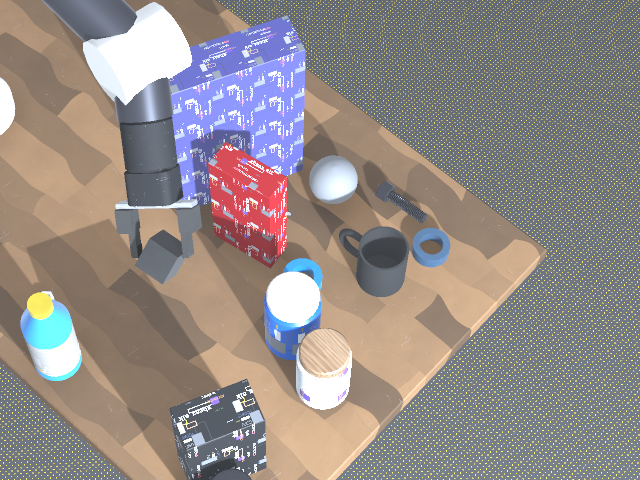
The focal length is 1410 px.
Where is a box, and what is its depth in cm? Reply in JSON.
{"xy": [220, 432], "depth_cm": 162.1}
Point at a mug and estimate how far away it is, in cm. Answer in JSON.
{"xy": [378, 259], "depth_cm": 191.5}
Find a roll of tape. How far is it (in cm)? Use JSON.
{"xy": [434, 237], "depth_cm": 192.7}
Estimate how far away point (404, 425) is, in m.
2.749
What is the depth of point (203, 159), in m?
1.855
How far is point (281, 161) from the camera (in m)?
1.942
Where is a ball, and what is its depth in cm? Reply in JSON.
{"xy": [333, 179], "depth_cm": 190.7}
